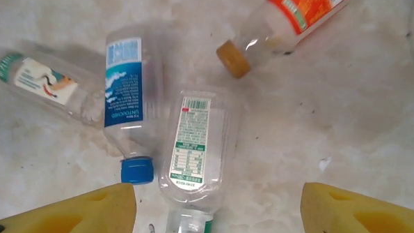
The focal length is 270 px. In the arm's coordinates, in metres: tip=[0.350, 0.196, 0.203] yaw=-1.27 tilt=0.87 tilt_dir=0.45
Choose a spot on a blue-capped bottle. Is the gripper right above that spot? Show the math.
Blue-capped bottle: at (126, 104)
Spot straight below the gripper: (251, 205)
Offset right in the image ≈ -0.109 m
Offset up in the image ≈ 0.088 m
Image right, in the arm's axes = (cos(yaw), sin(yaw)) = (cos(-1.27), sin(-1.27)) = (0.296, -0.955)
Image up, in the arm's axes = (-sin(yaw), cos(yaw)) = (0.955, 0.296)
Move = offset right · image right + offset up · image up = -0.109 · (0.296, -0.955) + 0.088 · (0.955, 0.296) = (0.052, 0.130) m
Goal = tip + move = (0.350, 0.196) + (0.052, 0.130) = (0.402, 0.326) m
Distance to move = √(0.052² + 0.130²) = 0.140 m
Lined up (within 0.02 m)? 0.140 ≥ 0.02, so no
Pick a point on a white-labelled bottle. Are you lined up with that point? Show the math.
White-labelled bottle: at (196, 159)
Spot straight below the gripper: (251, 205)
Offset right in the image ≈ -0.040 m
Offset up in the image ≈ 0.034 m
Image right, in the arm's axes = (cos(yaw), sin(yaw)) = (cos(-1.27), sin(-1.27)) = (0.296, -0.955)
Image up, in the arm's axes = (-sin(yaw), cos(yaw)) = (0.955, 0.296)
Move = offset right · image right + offset up · image up = -0.040 · (0.296, -0.955) + 0.034 · (0.955, 0.296) = (0.021, 0.048) m
Goal = tip + move = (0.350, 0.196) + (0.021, 0.048) = (0.371, 0.244) m
Distance to move = √(0.021² + 0.048²) = 0.052 m
Lined up (within 0.02 m)? 0.052 ≥ 0.02, so no
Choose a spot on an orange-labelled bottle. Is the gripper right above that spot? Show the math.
Orange-labelled bottle: at (293, 10)
Spot straight below the gripper: (251, 205)
Offset right in the image ≈ 0.055 m
Offset up in the image ≈ 0.174 m
Image right, in the arm's axes = (cos(yaw), sin(yaw)) = (cos(-1.27), sin(-1.27)) = (0.296, -0.955)
Image up, in the arm's axes = (-sin(yaw), cos(yaw)) = (0.955, 0.296)
Move = offset right · image right + offset up · image up = 0.055 · (0.296, -0.955) + 0.174 · (0.955, 0.296) = (0.182, -0.001) m
Goal = tip + move = (0.350, 0.196) + (0.182, -0.001) = (0.532, 0.195) m
Distance to move = √(0.182² + (-0.001)²) = 0.182 m
Lined up (within 0.02 m)? 0.182 ≥ 0.02, so no
